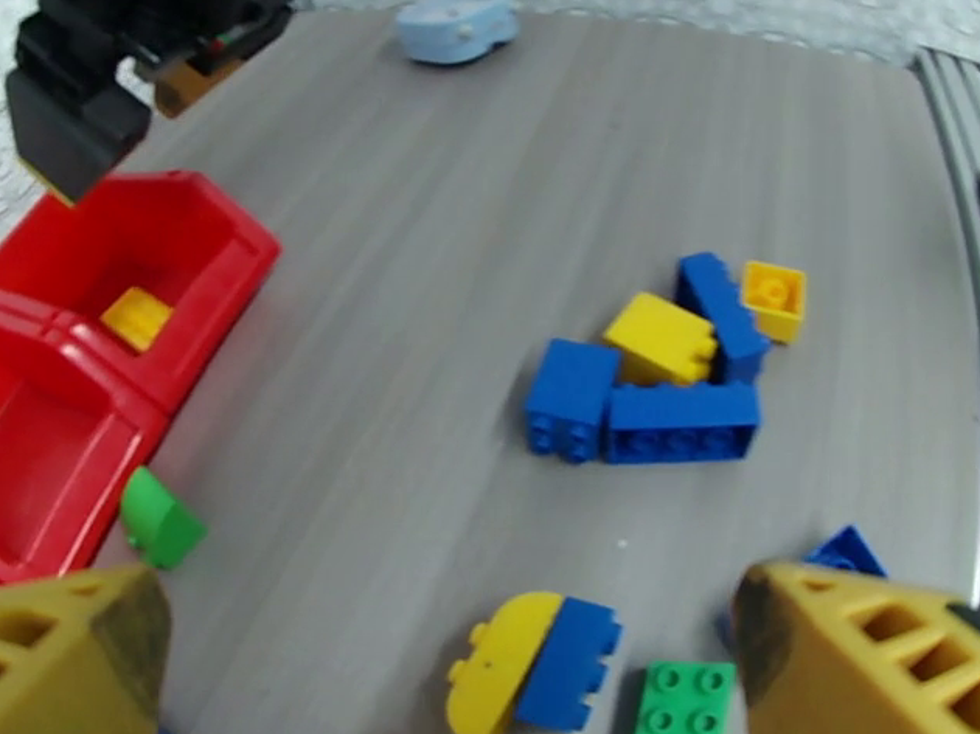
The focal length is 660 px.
Q: Question for the scene: gripper goes 2 inches ahead in its facing direction — is the green flat brick still beyond it? Return JSON.
A: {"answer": false}
Q: How far is the green flat brick displaced sideways from the gripper fingers, in inches? Return JSON. Use signs: + is right.
A: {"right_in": 3.1}
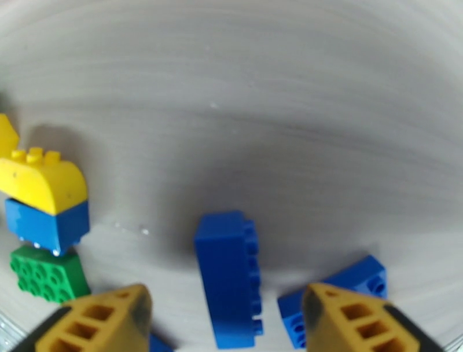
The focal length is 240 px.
Q: How far is the blue brick located at x=228, y=260 displaced sideways from the gripper fingers, in inches? Return JSON. Positive means right.
A: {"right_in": -0.1}
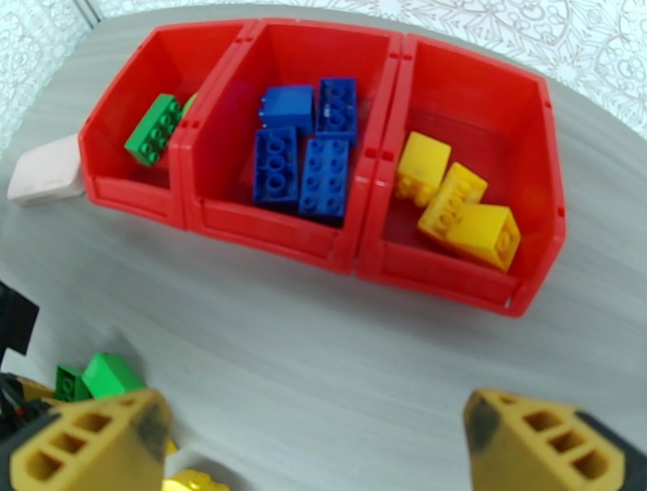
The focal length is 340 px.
Q: How far is the green lego displaced sideways from the gripper fingers, in inches? Return JSON. Count right as positive.
A: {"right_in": -6.0}
